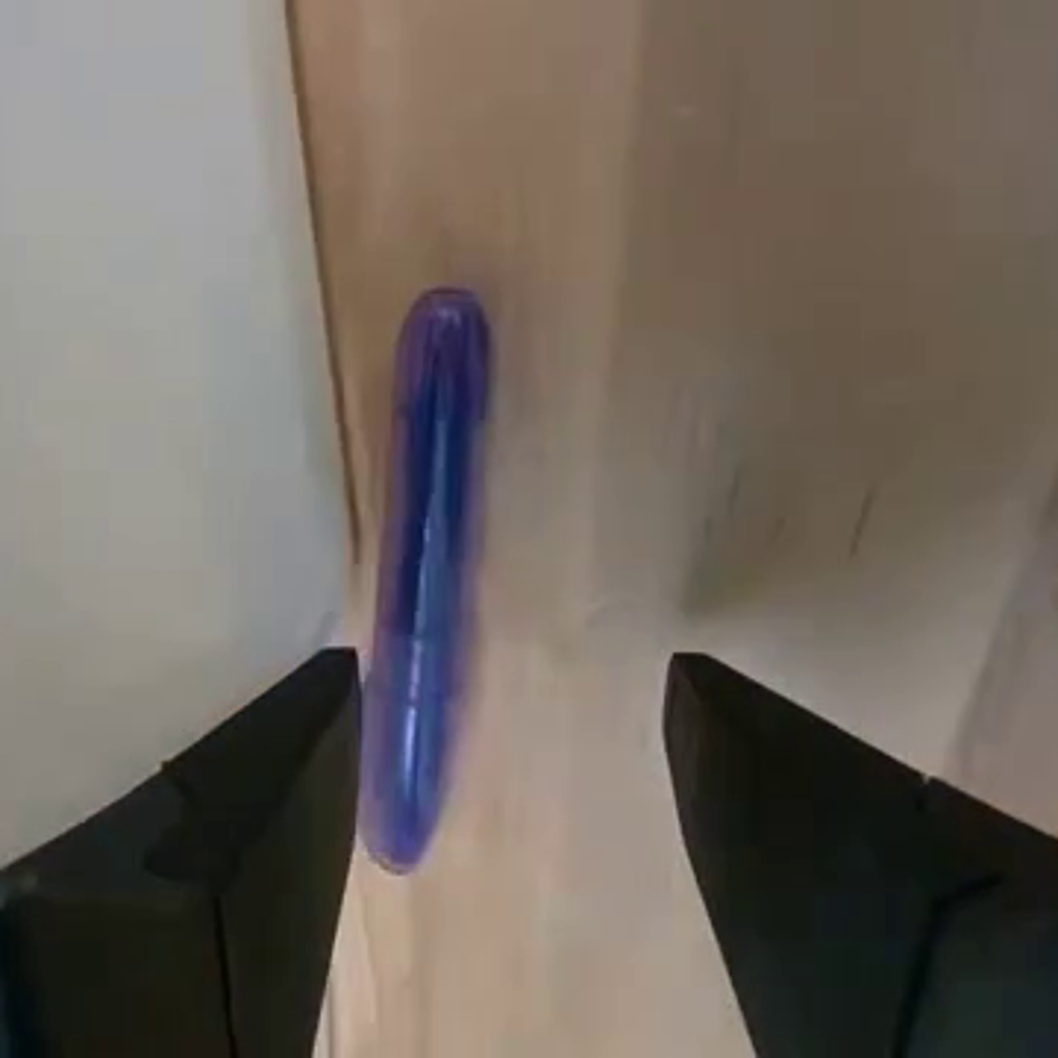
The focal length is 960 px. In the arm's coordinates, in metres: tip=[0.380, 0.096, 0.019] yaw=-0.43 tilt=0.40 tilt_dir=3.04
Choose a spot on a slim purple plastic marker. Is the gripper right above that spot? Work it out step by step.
Slim purple plastic marker: pixel (421, 574)
Spot straight below the gripper: (568, 635)
Gap right in the image ≈ -0.019 m
Gap up in the image ≈ 0.008 m
Image right, in the arm's axes = (cos(yaw), sin(yaw)) = (cos(-0.43), sin(-0.43)) = (0.909, -0.417)
Image up, in the arm's axes = (-sin(yaw), cos(yaw)) = (0.417, 0.909)
Move = gap right * image right + gap up * image up = -0.019 * (0.909, -0.417) + 0.008 * (0.417, 0.909) = (-0.014, 0.015) m
Target = tip + move = (0.380, 0.096) + (-0.014, 0.015) = (0.366, 0.111) m
Length of the move = sqrt((-0.014)^2 + 0.015^2) = 0.021 m
Lined up (within 0.02 m)? 0.021 >= 0.02, so no
